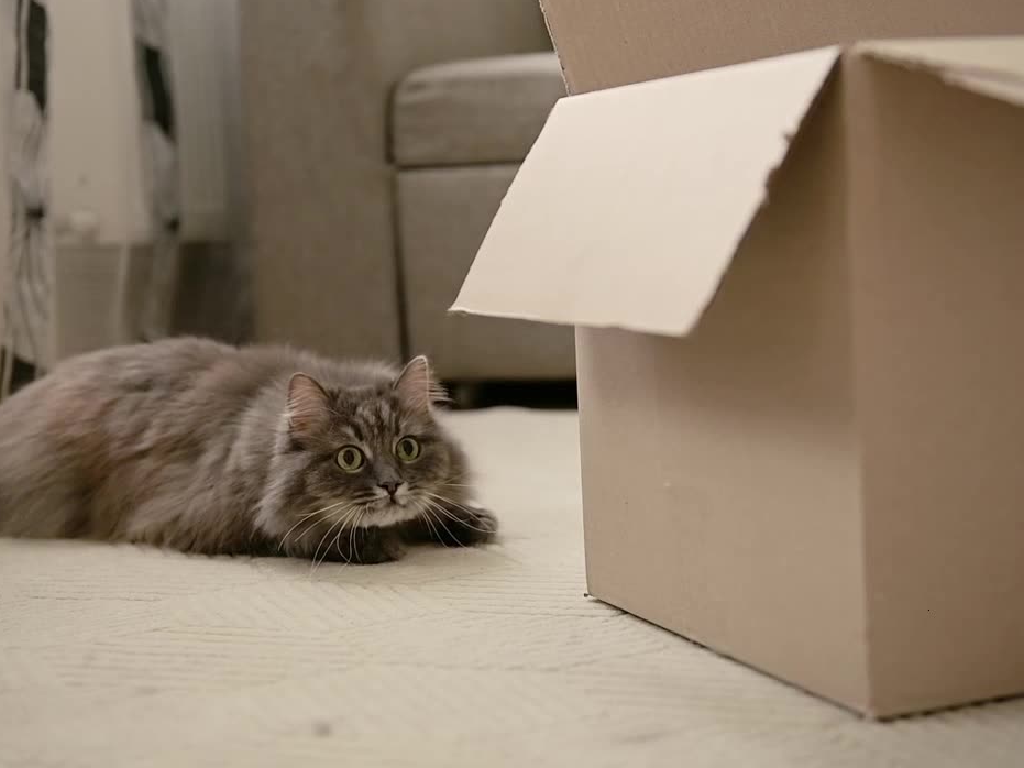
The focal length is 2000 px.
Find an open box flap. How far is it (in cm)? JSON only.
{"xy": [641, 197], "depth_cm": 114.9}
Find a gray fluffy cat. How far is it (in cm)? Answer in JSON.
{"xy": [206, 457], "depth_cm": 156.1}
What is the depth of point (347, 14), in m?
2.14
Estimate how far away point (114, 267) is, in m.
2.19
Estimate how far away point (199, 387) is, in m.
1.61
